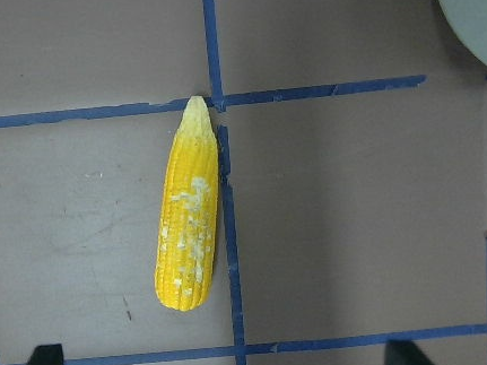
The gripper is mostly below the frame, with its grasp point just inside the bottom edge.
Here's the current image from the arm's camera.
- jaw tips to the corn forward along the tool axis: 28.3 centimeters
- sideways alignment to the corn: Left by 0.5 centimeters
